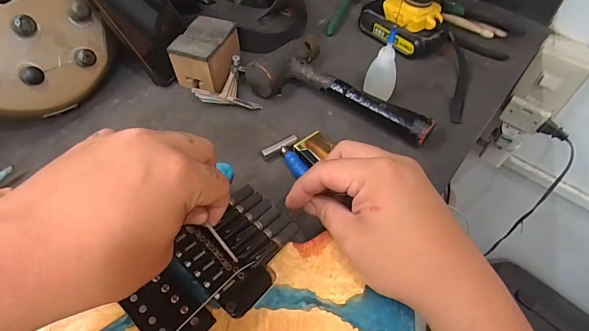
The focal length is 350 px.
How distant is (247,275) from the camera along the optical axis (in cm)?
25.5

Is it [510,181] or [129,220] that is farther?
[510,181]

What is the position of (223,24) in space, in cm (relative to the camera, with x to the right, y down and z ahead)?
(-8.2, -16.4, 41.3)

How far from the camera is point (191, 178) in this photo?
19.6 centimetres

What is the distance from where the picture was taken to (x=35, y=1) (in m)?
0.35

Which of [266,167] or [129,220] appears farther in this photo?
[266,167]

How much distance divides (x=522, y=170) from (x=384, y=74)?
0.42 metres

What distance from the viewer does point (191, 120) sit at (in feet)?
1.31

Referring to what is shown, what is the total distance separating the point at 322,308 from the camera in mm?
241

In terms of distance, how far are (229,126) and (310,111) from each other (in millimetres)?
93

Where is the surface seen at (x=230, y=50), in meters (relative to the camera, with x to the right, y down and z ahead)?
(-0.076, -0.134, 0.416)

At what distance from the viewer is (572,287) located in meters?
0.74

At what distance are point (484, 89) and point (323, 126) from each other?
0.690 ft

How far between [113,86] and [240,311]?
32.9 centimetres

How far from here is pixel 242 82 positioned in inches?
16.87

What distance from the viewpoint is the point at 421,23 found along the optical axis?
0.44m

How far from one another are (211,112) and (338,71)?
0.538ft

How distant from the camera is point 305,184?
0.27 m

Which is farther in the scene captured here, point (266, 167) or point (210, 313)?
point (266, 167)

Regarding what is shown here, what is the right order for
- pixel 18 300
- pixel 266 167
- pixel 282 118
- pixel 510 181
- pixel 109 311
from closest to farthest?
pixel 18 300 < pixel 109 311 < pixel 266 167 < pixel 282 118 < pixel 510 181

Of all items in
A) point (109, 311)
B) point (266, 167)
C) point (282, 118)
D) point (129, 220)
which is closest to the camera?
point (129, 220)

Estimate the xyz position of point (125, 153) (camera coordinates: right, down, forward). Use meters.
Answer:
(-0.088, -0.006, 0.185)

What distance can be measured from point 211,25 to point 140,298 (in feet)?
1.00
